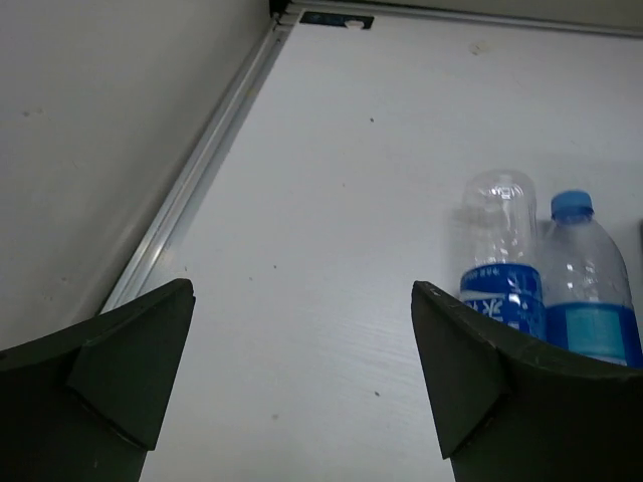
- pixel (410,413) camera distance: 12 inches
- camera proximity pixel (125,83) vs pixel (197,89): pixel (125,83)
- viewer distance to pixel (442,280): 15 inches
